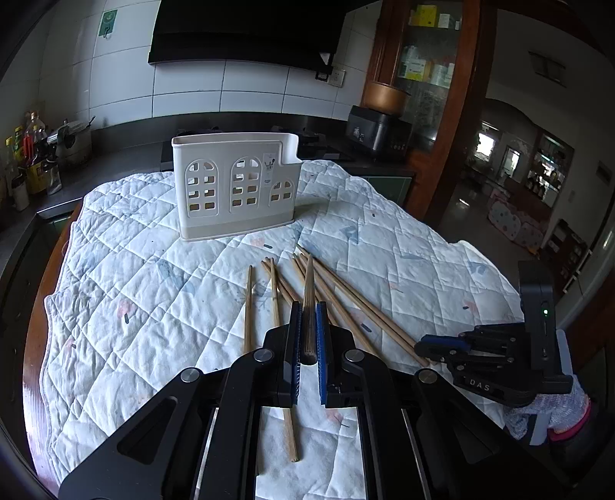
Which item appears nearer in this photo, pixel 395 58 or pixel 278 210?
pixel 278 210

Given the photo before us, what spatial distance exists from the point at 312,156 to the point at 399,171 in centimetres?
44.1

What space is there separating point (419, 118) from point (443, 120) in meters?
0.197

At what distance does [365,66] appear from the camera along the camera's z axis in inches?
43.50

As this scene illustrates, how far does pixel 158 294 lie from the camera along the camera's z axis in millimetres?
231

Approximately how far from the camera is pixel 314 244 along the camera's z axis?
14.36 inches

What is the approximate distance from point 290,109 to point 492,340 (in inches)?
50.14

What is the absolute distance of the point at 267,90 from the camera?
0.968 m

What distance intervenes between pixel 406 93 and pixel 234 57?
787 mm

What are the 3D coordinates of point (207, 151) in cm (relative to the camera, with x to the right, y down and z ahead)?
(-12.6, -11.9, 25.3)

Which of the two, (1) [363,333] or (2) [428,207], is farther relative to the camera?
(2) [428,207]

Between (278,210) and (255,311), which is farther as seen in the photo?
(278,210)

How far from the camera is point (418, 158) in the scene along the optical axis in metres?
1.063

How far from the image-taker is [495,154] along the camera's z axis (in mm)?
3510

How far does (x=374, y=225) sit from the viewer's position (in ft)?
1.503

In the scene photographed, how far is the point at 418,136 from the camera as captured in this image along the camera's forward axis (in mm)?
1091

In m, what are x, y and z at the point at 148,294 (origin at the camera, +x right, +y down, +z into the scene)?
(-0.190, 0.053, 0.228)
